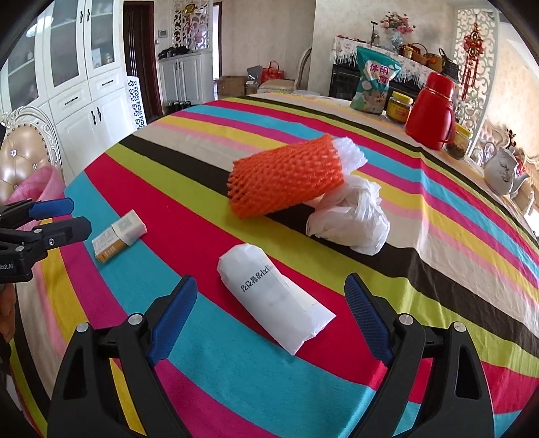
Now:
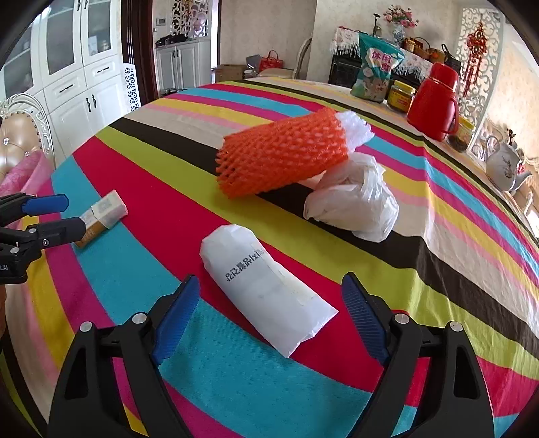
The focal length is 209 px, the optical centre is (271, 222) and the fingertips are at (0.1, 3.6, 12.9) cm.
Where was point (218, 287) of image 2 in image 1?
[234, 297]
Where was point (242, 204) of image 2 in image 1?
[252, 223]
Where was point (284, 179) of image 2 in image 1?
[289, 201]
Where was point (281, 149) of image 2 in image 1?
[285, 176]
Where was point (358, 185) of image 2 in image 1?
[353, 206]
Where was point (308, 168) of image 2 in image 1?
[310, 192]
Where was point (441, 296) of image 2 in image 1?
[433, 301]
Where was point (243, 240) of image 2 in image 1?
[255, 257]
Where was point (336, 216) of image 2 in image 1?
[334, 234]
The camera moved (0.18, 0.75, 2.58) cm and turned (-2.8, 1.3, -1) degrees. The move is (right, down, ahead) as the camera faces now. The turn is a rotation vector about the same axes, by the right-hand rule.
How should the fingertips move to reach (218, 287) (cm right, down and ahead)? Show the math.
Match in image 1: (234, 297)
Lens distortion: small
Without the rotation = (234, 297) rotated by (2.8, -1.3, 1) degrees = (229, 285)
Shift in x = 229 - 218 = 11 px
Pixels from centre = 229 - 271 = -42 px
Depth = (focal length × move right - pixels from centre × move ahead) / shift = (209 × 0.18 - (-42) × 2.58) / 11 = (37.62 - (-108.36)) / 11 = 145.98 / 11 = 13.3 cm
Right of the camera ≈ -3.5 cm
Down from the camera ≈ 4.4 cm
From the fingertips = (right, down, depth) - fingertips = (-3.5, 4.4, 13.3) - (0.1, 3.6, 12.9) = (-3.6, 0.8, 0.4) cm
Between the fingers? maybe
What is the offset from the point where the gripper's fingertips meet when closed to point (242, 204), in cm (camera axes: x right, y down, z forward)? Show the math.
Match in image 1: (252, 223)
Lens distortion: small
Without the rotation = (252, 223) rotated by (2.8, -1.3, 1) degrees = (247, 212)
Shift in y = 212 - 204 = 8 px, too small to triangulate
Estimated depth ≈ 19.8 cm
Right of the camera = (x - centre x) × depth / focal length = (242 - 271) × 19.8 / 209 = -2.7 cm
Down from the camera = (y - centre y) × depth / focal length = (204 - 222) × 19.8 / 209 = -1.7 cm
From the fingertips = (right, down, depth) - fingertips = (-2.7, -1.7, 19.8) - (0.1, 3.6, 12.9) = (-2.8, -5.3, 6.9) cm
Between the fingers? no
